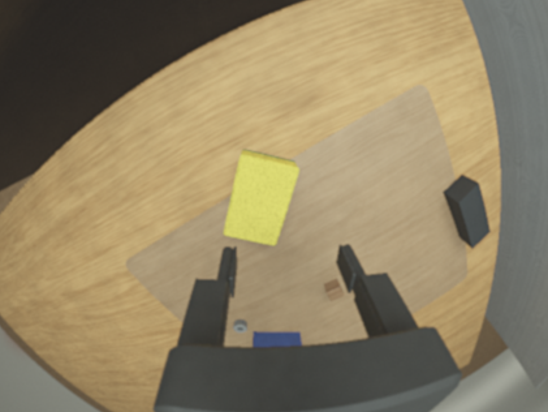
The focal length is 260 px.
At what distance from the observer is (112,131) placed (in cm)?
26.4

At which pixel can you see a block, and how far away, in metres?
[276, 338], 0.401 metres

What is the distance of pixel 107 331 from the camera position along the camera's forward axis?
0.42m

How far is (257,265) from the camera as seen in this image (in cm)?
35.2

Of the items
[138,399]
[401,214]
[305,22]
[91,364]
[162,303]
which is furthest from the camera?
[138,399]

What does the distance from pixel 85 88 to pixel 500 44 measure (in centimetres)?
89.6

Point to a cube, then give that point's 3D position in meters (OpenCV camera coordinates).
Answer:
[333,290], at (0.087, 0.120, 0.353)

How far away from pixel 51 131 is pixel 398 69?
2.706ft

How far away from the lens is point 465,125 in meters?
0.29

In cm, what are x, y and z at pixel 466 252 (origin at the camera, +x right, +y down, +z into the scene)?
(35.4, 8.8, 37.9)

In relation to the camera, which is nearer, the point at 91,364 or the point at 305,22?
the point at 305,22

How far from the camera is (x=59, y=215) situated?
0.30 meters

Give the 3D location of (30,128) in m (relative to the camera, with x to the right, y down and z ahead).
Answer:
(-0.571, -0.177, 0.395)

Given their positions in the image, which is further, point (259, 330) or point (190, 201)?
point (259, 330)

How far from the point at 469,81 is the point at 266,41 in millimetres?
284

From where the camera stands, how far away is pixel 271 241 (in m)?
0.30

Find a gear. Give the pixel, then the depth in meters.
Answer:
(240, 326), 0.388 meters

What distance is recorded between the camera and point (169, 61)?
645mm

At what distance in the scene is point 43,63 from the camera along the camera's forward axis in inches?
9.24

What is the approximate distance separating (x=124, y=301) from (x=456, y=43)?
652 mm

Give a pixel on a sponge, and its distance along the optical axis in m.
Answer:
(260, 197), 0.277 m
